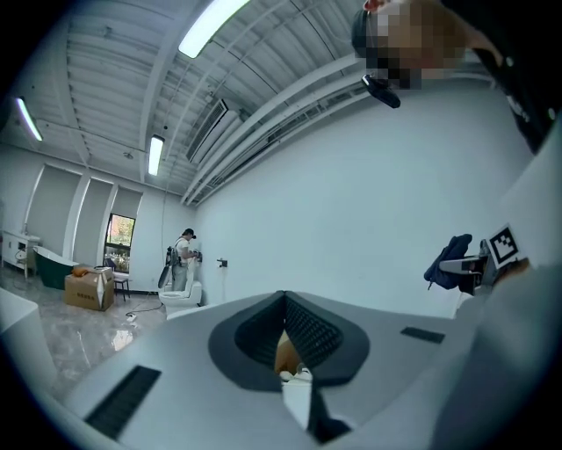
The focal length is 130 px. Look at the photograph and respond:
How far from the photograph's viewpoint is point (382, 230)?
716 millimetres

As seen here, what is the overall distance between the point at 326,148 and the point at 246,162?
3.937 feet

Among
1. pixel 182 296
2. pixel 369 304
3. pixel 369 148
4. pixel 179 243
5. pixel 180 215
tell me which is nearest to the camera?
pixel 369 304

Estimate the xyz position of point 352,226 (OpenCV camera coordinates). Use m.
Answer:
(0.480, 0.001, 0.846)

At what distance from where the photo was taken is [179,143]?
1.644m

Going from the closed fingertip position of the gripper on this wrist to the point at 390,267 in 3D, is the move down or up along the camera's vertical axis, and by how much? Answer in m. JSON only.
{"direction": "down", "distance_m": 0.194}

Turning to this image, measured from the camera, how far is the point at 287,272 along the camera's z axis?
3.647ft

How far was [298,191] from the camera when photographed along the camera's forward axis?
1.204m

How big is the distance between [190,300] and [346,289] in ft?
7.636

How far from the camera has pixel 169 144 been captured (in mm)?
1564

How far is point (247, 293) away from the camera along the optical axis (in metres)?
1.389

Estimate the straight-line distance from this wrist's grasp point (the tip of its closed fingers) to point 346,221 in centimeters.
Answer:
89.1

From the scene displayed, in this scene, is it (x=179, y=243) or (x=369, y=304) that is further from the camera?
(x=179, y=243)

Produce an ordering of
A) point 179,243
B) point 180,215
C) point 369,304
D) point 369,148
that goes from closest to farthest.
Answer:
point 369,304
point 369,148
point 179,243
point 180,215

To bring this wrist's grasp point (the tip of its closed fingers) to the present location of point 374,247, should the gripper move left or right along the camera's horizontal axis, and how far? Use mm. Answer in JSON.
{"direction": "right", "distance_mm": 570}

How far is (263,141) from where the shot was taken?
1512 mm

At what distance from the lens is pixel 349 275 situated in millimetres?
796

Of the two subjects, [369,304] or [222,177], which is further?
[222,177]

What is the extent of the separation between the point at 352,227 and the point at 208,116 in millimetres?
1895

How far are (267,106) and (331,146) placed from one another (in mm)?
711

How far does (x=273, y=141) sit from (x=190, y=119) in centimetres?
119.7

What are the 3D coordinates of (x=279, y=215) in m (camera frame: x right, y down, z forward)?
(-0.027, -0.102, 1.290)

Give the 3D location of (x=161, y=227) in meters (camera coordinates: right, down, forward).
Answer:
(-3.048, 0.024, 2.654)

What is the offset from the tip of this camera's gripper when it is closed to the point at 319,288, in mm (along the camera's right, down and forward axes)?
(263, 408, 796)

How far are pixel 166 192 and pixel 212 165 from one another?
2.147 m

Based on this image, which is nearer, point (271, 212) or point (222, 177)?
point (271, 212)

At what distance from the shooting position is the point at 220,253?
6.373ft
